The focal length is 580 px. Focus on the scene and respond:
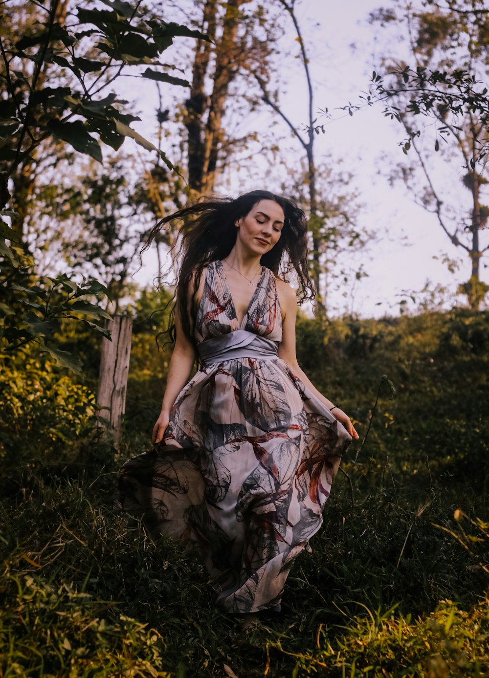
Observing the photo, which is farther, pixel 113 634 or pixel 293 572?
pixel 293 572

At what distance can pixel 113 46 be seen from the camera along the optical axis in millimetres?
2461

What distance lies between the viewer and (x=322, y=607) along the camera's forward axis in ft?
8.61

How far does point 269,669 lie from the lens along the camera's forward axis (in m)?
2.25

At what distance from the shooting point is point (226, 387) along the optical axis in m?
2.93

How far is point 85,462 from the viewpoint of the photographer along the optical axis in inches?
156

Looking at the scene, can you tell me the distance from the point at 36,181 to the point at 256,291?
4.88 metres

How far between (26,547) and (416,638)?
1576 millimetres

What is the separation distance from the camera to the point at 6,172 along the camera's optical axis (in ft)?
7.71

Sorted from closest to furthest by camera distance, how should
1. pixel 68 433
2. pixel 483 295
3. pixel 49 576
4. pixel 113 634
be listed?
pixel 113 634 < pixel 49 576 < pixel 68 433 < pixel 483 295

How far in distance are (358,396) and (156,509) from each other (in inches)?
162

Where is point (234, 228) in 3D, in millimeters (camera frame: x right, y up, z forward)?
(-62, 681, 3562)

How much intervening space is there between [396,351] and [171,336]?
5.61 meters

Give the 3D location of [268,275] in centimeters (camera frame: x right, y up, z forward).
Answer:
(14, 37, 337)

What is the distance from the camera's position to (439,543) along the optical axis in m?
2.85

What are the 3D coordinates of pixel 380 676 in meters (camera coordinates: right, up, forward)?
(0.44, -1.10, 1.89)

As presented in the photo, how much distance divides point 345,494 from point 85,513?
182 cm

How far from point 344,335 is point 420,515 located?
5470 mm

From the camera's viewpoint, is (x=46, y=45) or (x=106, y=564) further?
(x=106, y=564)

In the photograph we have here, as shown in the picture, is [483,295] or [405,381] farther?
[483,295]

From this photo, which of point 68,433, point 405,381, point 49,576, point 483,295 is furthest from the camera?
point 483,295

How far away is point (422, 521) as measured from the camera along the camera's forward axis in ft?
9.99

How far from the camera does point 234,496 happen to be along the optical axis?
274cm
